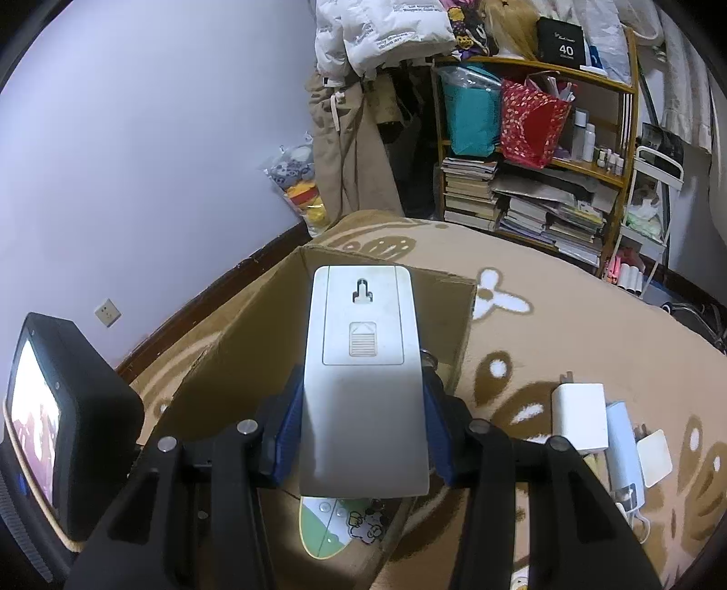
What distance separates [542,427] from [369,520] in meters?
0.161

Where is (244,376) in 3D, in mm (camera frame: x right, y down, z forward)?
(-87, 56, 191)

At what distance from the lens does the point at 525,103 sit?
0.519 m

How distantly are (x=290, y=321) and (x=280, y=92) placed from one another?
1120 millimetres

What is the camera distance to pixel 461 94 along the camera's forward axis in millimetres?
626

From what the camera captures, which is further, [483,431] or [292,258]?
[292,258]

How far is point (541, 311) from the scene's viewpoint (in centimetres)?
27.1

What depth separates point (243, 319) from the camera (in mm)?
181

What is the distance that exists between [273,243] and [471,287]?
115.0cm

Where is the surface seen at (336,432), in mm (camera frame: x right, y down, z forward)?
(-10, 50, 99)

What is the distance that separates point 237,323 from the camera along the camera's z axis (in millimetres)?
177

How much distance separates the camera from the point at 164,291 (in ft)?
2.935

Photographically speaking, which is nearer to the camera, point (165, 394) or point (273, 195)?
point (165, 394)

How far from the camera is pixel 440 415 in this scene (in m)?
0.083

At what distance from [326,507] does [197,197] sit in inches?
41.41

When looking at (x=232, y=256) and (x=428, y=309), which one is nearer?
(x=428, y=309)

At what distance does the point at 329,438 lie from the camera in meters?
0.098

